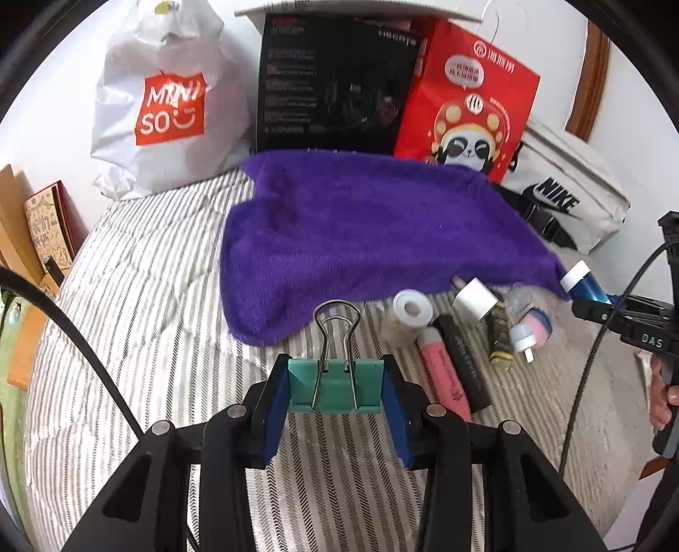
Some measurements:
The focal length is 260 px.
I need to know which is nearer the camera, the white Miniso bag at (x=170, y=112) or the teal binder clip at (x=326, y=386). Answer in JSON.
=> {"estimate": "teal binder clip"}
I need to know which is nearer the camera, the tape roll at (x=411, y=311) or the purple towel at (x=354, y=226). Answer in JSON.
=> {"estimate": "tape roll"}
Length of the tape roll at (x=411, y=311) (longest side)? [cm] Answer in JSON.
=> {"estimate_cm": 4.1}
